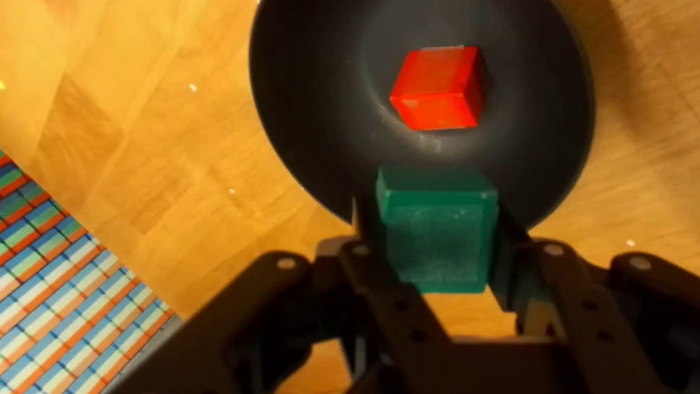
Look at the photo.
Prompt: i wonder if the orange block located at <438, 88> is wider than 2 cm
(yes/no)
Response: Yes

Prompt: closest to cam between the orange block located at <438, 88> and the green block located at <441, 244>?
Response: The green block

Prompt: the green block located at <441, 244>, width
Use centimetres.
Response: 3.4 cm

